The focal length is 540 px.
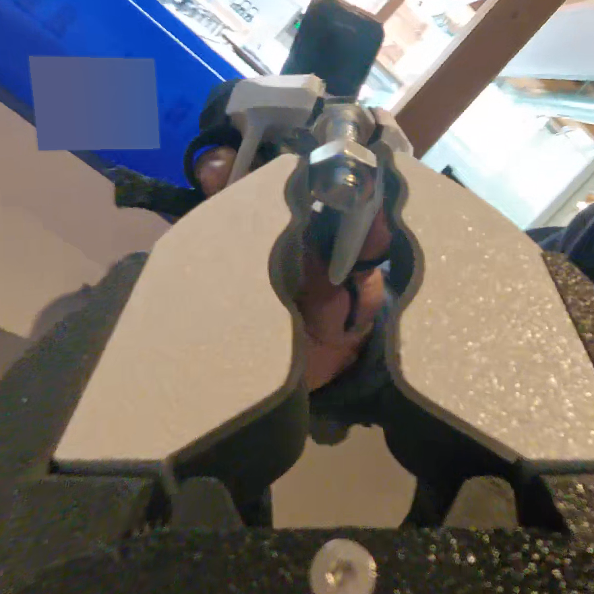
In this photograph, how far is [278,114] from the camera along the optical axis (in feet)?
0.538

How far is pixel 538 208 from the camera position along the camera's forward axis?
4067 millimetres

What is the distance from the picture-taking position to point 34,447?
7.0cm

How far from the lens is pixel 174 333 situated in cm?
8.2

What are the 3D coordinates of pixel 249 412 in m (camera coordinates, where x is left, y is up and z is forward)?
(0.005, -0.013, 0.071)

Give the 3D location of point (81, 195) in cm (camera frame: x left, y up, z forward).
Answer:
(12.9, 6.5, 33.7)

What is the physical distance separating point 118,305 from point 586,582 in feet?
0.224

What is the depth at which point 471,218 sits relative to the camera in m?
0.098

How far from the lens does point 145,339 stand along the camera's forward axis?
0.082 meters

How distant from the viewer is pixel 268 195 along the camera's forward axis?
0.108 meters

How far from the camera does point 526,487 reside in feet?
0.210

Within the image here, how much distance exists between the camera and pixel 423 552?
5.4 cm

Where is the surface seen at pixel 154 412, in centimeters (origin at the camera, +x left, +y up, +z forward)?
(1.7, -1.3, 7.2)
